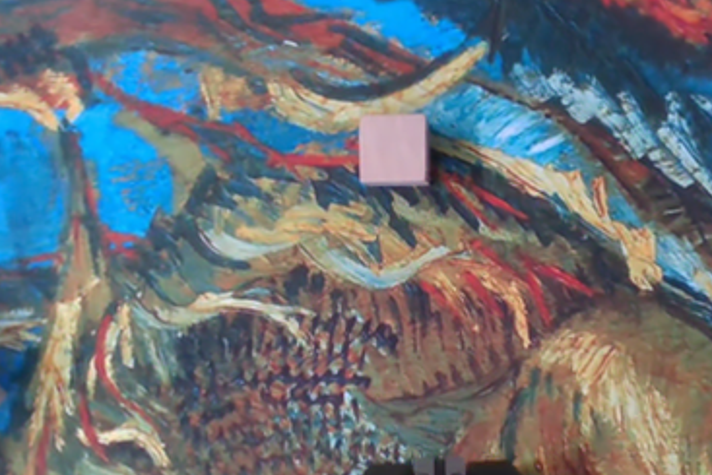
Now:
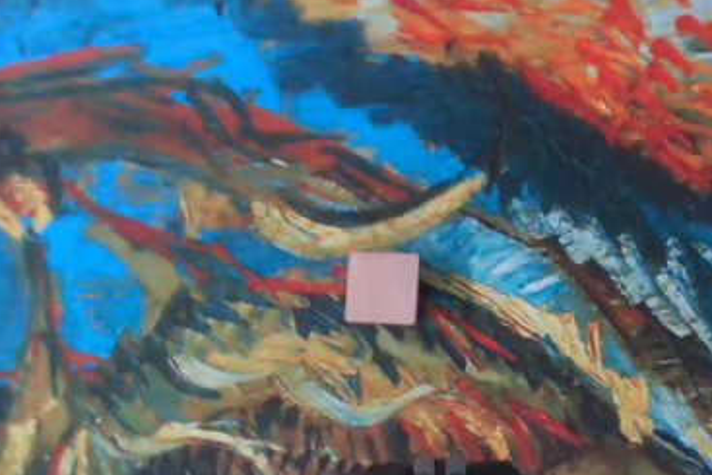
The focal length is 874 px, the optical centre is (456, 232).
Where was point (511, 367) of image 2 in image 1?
[522, 225]
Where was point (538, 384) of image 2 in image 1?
[549, 240]
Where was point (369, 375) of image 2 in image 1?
[388, 240]
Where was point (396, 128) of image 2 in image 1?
[399, 4]
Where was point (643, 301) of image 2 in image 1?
[645, 155]
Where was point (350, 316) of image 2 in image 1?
[365, 183]
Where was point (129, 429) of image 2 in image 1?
[167, 301]
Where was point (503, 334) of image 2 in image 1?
[512, 194]
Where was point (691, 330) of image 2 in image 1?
[694, 179]
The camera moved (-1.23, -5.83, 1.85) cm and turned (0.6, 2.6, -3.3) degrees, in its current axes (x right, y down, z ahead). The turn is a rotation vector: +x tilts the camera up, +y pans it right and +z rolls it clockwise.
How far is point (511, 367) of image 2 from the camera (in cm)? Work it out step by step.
Same point in image 1: (522, 225)
Lens distortion: small
Without the rotation = (522, 225) rotated by (-0.6, -2.6, 3.3) degrees = (482, 237)
Parallax in y = 237 - 367 = -130 px
Pixels from centre = 237 - 232 = 5 px
Depth = (focal length · move down - pixels from centre · move ahead) / parallax = (874 · (-5.83) - 5 · 1.85) / (-130) = (-5095.42 - 9.25) / (-130) = -5104.67 / (-130) = 39.3 cm
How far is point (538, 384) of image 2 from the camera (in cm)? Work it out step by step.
Same point in image 1: (549, 240)
Lens distortion: small
Without the rotation = (549, 240) rotated by (-0.6, -2.6, 3.3) degrees = (508, 253)
Parallax in y = 253 - 384 = -131 px
Pixels from centre = 253 - 232 = 21 px
Depth = (focal length · move down - pixels from centre · move ahead) / parallax = (874 · (-5.83) - 21 · 1.85) / (-131) = (-5095.42 - 38.85) / (-131) = -5134.27 / (-131) = 39.2 cm
